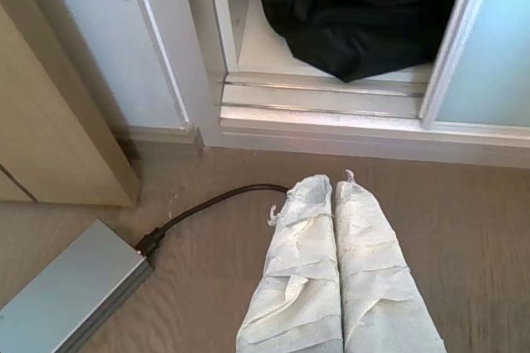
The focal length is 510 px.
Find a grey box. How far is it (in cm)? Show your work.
Location: (40, 328)
Endpoints: (40, 273), (96, 329)
Span in the image = √((96 - 40)² + (329 - 273)²) = 79 px
True span ≈ 11.2 cm
Depth = focal length × true span / span in the image = 510 × 11.2 / 79 = 72.3 cm
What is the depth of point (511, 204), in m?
0.791
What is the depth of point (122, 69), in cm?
65.7
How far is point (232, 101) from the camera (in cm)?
80.0
